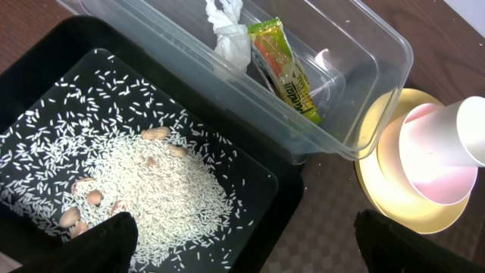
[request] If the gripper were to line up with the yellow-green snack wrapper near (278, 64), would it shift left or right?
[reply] Hmm, right.
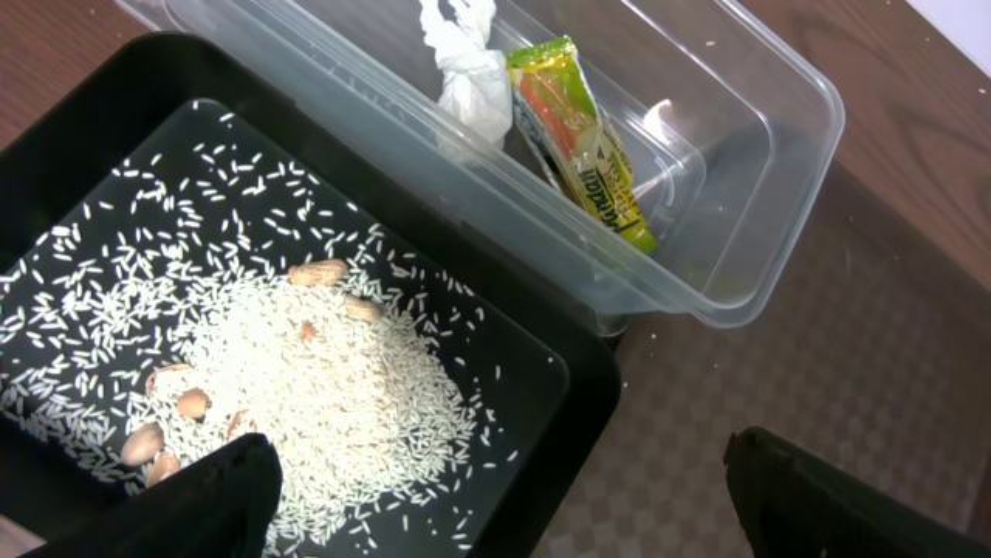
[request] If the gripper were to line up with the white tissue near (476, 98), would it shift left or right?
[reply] Hmm, left.
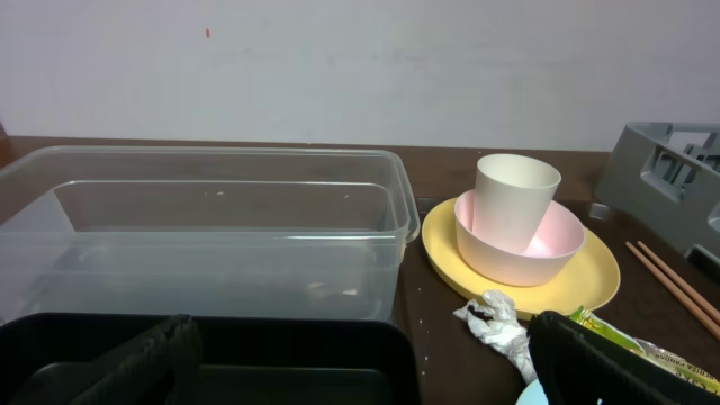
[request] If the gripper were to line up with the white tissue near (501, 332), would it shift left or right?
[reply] Hmm, right.
